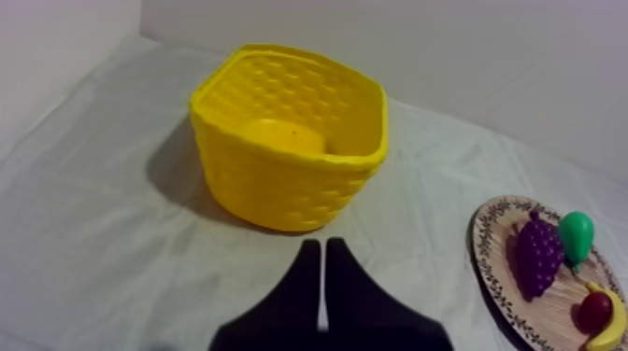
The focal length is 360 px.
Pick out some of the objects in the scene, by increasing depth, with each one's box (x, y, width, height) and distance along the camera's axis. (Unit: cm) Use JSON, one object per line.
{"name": "dark red toy fruit", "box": [578, 292, 35, 41], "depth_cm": 33.8}
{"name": "round patterned plate", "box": [472, 196, 153, 155], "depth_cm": 35.0}
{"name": "purple toy grapes", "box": [516, 210, 48, 87], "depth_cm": 39.0}
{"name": "green toy pear", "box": [558, 212, 36, 61], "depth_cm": 43.8}
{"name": "yellow plastic basket", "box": [191, 45, 197, 187], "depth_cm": 50.2}

